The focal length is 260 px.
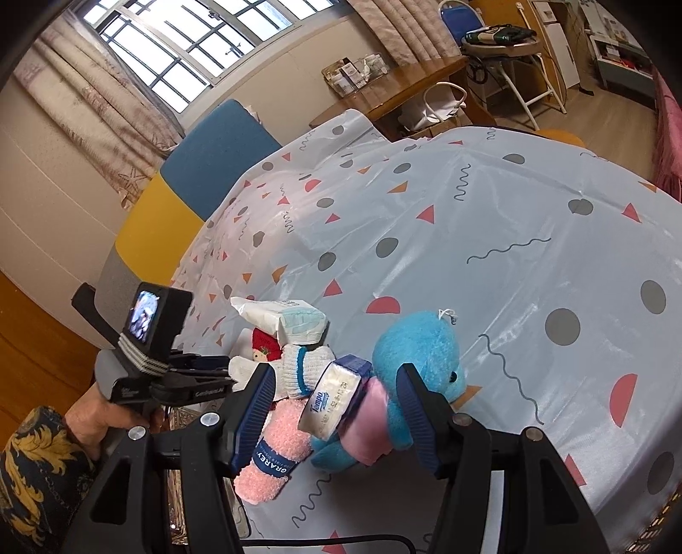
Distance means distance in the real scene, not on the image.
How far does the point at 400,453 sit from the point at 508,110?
1756 mm

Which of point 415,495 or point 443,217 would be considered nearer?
point 415,495

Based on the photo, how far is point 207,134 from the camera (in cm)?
70.9

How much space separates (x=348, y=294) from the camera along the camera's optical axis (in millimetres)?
304

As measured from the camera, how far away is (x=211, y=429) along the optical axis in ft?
0.213

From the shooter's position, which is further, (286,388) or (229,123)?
(229,123)

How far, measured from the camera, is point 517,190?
22.1cm

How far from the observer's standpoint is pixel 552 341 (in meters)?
0.143

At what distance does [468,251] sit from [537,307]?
9.1cm

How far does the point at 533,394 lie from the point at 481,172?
26.4 centimetres

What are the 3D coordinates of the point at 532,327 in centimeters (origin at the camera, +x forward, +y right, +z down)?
(15.9, 15.3, 2.2)

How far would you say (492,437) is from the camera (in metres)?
0.067

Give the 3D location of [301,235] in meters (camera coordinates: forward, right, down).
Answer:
(0.400, -0.052, -0.099)

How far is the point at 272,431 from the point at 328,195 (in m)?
0.393

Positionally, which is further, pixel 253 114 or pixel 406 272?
pixel 253 114

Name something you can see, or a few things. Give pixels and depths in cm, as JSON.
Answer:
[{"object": "Tempo tissue pack", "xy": [330, 394], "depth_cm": 15.9}]

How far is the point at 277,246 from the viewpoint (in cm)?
41.8

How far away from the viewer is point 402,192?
1.119 ft
